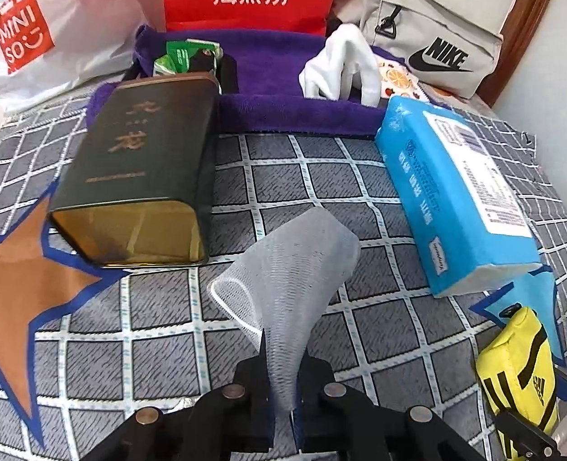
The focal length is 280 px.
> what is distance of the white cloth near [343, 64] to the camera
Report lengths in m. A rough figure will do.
0.22 m
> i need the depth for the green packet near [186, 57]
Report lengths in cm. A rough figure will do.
24 cm
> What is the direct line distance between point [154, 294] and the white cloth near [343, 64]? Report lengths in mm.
238 mm
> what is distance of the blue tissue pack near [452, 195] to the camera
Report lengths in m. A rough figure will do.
0.15 m
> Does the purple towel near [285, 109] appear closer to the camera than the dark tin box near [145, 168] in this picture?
Nope
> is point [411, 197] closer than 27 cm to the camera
Yep
